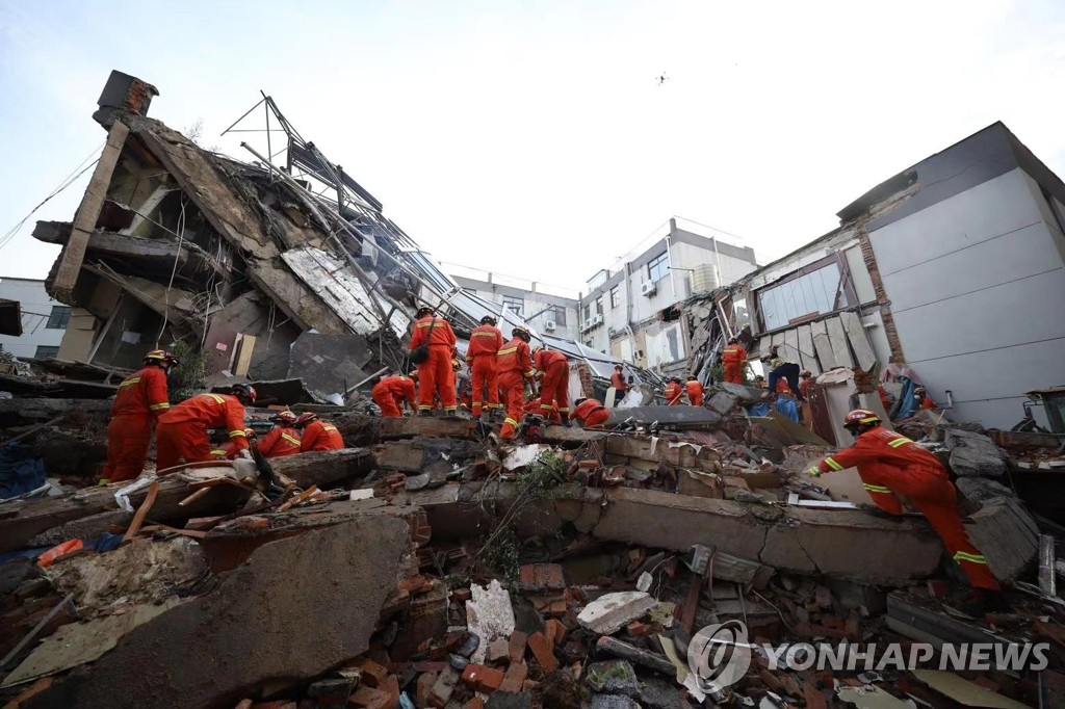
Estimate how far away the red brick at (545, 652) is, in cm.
271.6
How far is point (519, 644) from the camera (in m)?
2.73
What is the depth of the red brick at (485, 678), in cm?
243.8
